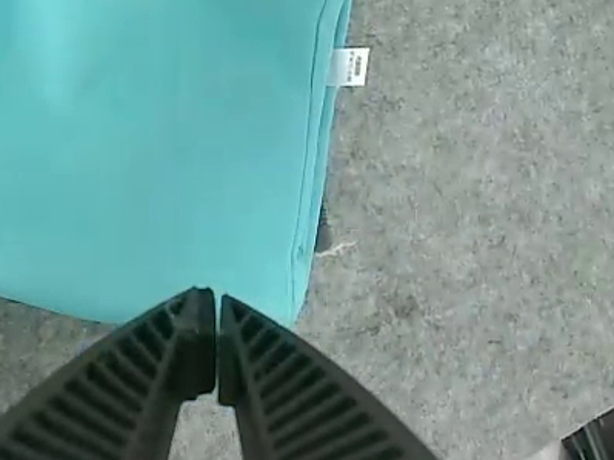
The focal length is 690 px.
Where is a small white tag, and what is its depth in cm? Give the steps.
Pixel: (348, 65)
Endpoints: (330, 65), (367, 68)
Span in the image = √((367 - 330)² + (68 - 65)²) = 37 px
Physical span ≈ 1.3 cm
Depth = focal length · physical span / span in the image = 690 · 1.3 / 37 = 24.2 cm
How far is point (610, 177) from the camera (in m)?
0.388
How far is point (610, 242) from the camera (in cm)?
38.7
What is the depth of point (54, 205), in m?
0.233
